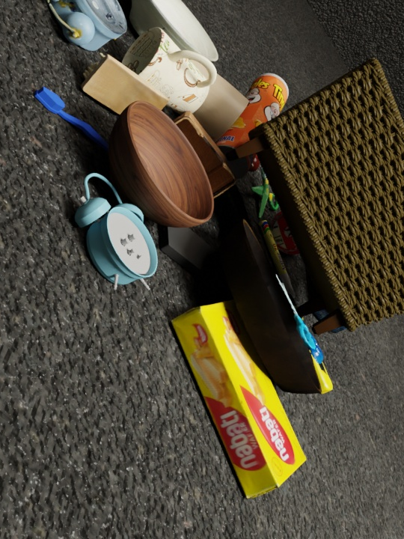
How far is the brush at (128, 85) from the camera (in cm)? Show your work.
Edges: (96, 62), (161, 110)
Actual span across the view ≈ 9.6 cm
Span in the image = √((161 − 96)² + (110 − 62)²) = 81 px
Focal length ≈ 690 px
Distance from the camera = focal length × actual span / span in the image = 690 × 9.6 / 81 = 81.8 cm
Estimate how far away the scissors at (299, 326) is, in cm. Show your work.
Edges: (276, 279), (323, 362)
Actual span across the view ≈ 12.4 cm
Span in the image = √((323 − 276)² + (362 − 279)²) = 95 px
Distance from the camera = focal length × actual span / span in the image = 690 × 12.4 / 95 = 90.1 cm
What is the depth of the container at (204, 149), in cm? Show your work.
Edges: (185, 112), (226, 190)
Actual span across the view ≈ 11.7 cm
Span in the image = √((226 − 185)² + (190 − 112)²) = 88 px
Distance from the camera = focal length × actual span / span in the image = 690 × 11.7 / 88 = 91.7 cm
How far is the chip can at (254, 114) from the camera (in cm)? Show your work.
Edges: (279, 75), (236, 176)
Actual span across the view ≈ 17.1 cm
Span in the image = √((279 − 236)² + (176 − 75)²) = 110 px
Distance from the camera = focal length × actual span / span in the image = 690 × 17.1 / 110 = 107.3 cm
